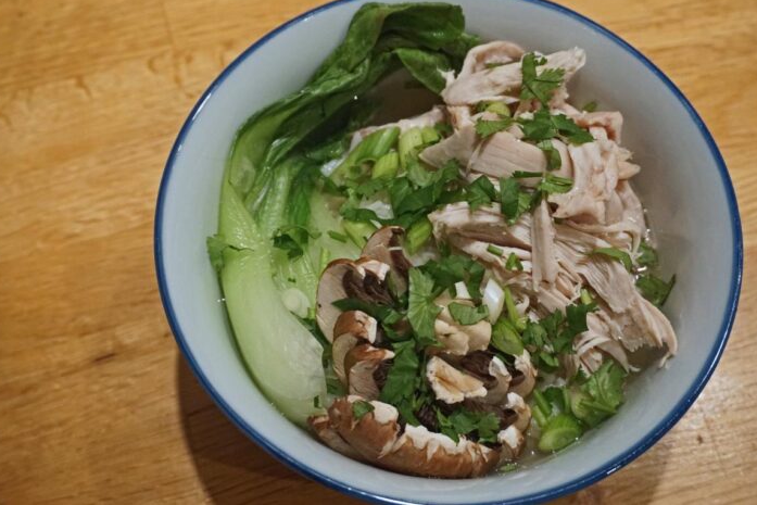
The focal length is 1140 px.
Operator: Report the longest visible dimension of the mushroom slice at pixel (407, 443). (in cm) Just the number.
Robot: 5.0
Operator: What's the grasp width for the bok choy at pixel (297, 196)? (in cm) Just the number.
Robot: 5.4
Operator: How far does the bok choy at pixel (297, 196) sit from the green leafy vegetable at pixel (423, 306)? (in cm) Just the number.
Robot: 8.0
